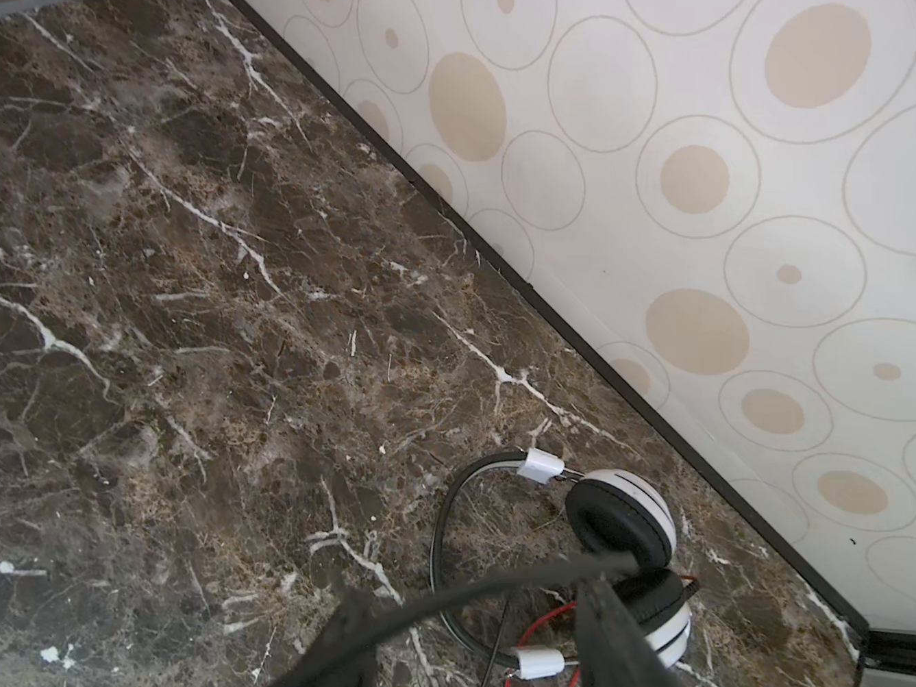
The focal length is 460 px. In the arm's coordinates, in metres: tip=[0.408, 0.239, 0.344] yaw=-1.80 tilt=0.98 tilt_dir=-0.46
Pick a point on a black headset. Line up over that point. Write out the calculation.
Black headset: at (618, 513)
Where the gripper would land: (339, 602)
Error right in the picture ≈ 0.211 m
Error up in the picture ≈ 0.061 m
Picture right, in the arm's axes = (cos(yaw), sin(yaw)) = (cos(-1.80), sin(-1.80)) = (-0.227, -0.974)
Picture up, in the arm's axes = (-sin(yaw), cos(yaw)) = (0.974, -0.227)
Move = error right * picture right + error up * picture up = 0.211 * (-0.227, -0.974) + 0.061 * (0.974, -0.227) = (0.012, -0.219) m
Goal = tip + move = (0.408, 0.239) + (0.012, -0.219) = (0.420, 0.020) m
Length of the move = sqrt(0.012^2 + (-0.219)^2) = 0.219 m
Lined up already (within 0.02 m)? 0.219 >= 0.02, so no
